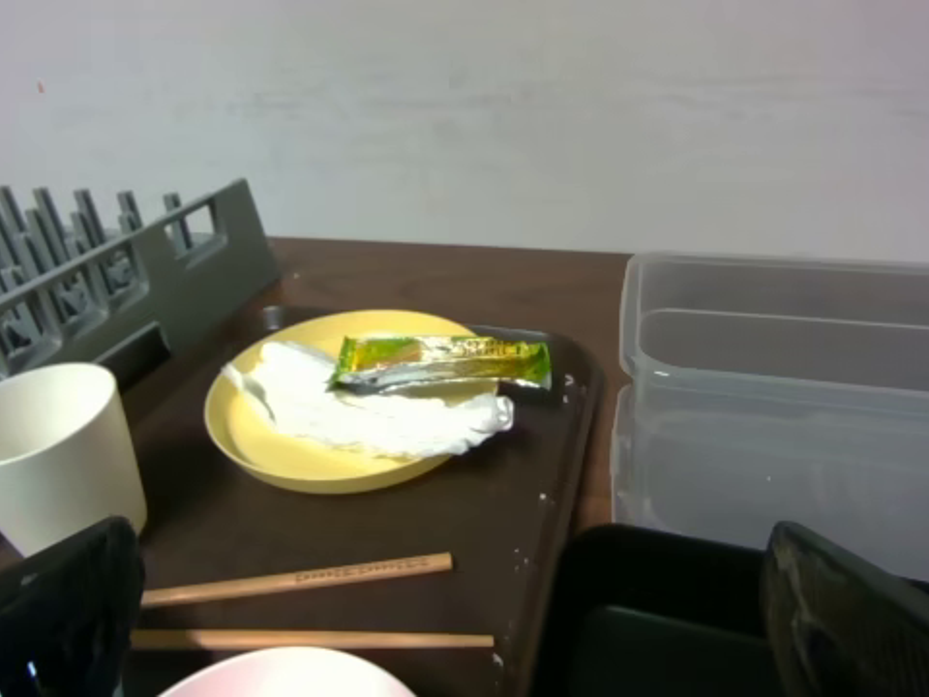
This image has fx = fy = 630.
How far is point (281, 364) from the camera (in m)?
0.421
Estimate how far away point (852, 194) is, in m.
0.517
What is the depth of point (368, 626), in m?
0.271
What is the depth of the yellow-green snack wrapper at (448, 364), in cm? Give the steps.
Physical size ≈ 13.1 cm
Edge pixels: (337, 364), (550, 364)
Apparent size = 550 − 337 = 213 px
Distance from the camera = focal length × physical size / apparent size = 630 × 13.1 / 213 = 38.7 cm
